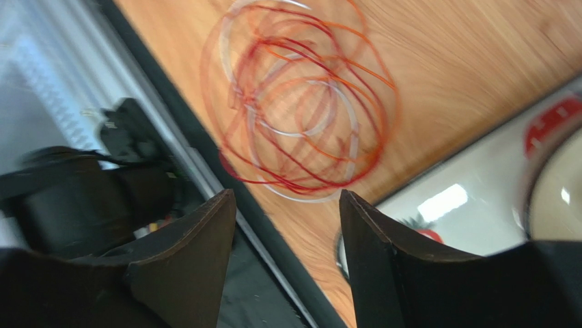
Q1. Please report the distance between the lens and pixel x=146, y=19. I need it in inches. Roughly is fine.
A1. Estimated at 12 inches.

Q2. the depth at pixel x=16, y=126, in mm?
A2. Roughly 388 millimetres.

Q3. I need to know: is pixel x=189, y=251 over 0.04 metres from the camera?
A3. yes

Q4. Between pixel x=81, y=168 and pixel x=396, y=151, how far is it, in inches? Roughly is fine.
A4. approx 9 inches

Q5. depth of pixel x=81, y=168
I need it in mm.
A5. It's 202 millimetres away.

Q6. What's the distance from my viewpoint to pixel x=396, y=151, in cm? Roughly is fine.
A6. The camera is 24 centimetres from pixel x=396, y=151.

